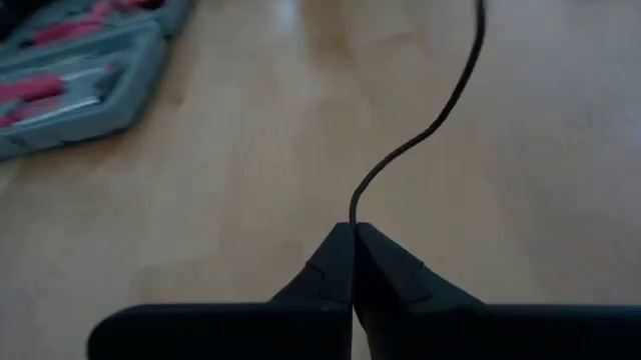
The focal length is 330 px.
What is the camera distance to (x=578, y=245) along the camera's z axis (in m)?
0.120

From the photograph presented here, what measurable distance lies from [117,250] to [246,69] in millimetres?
153

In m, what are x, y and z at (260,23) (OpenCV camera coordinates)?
(-0.056, -0.141, 0.289)

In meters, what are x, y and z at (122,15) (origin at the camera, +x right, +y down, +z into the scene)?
(-0.205, -0.169, 0.328)

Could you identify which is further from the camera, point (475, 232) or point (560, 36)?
point (560, 36)

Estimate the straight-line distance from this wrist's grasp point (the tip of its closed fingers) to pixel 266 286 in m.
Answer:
0.053

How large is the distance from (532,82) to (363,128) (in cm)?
9.3

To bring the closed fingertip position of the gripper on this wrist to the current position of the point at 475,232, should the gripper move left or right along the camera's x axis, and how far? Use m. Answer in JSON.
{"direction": "right", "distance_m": 0.051}

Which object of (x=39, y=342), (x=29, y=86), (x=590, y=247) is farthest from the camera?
(x=29, y=86)

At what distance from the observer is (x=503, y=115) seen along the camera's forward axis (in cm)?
16.4

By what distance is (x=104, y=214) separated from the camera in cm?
18.9

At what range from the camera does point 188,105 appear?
0.237 metres

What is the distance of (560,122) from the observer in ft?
0.504

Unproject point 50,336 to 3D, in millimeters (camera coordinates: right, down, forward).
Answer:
(-126, 72, 149)

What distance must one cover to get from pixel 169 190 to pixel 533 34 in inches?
9.32

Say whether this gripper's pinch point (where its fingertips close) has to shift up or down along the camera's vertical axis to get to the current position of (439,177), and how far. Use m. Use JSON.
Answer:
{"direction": "up", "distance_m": 0.020}

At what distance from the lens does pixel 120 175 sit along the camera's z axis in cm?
20.8

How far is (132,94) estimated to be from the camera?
232 millimetres

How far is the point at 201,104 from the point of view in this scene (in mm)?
235

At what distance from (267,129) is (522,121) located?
0.138 meters

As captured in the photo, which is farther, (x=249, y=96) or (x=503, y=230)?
(x=249, y=96)

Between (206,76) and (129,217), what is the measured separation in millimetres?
128

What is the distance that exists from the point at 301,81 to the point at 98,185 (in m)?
0.149

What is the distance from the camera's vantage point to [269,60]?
9.78 inches

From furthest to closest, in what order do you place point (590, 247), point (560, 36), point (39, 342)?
1. point (560, 36)
2. point (39, 342)
3. point (590, 247)

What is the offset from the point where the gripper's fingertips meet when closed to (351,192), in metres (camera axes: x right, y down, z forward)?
(0.003, -0.013, 0.049)
